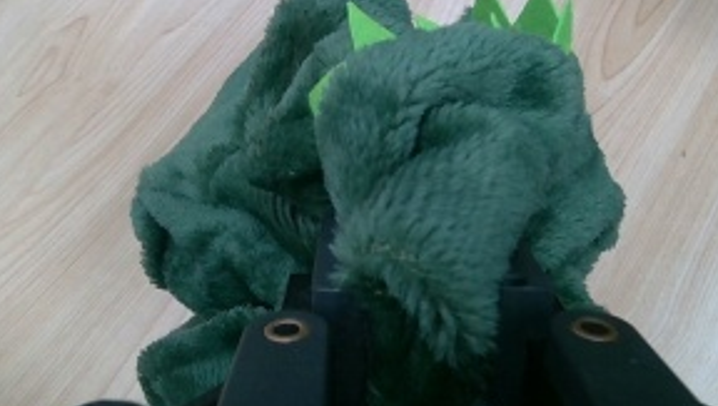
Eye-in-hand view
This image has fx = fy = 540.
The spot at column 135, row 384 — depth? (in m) About 0.25 metres.
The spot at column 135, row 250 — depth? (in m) About 0.27 metres.
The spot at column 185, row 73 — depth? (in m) About 0.30 metres.
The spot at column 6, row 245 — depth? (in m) About 0.27 metres.
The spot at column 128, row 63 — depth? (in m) About 0.30 metres.
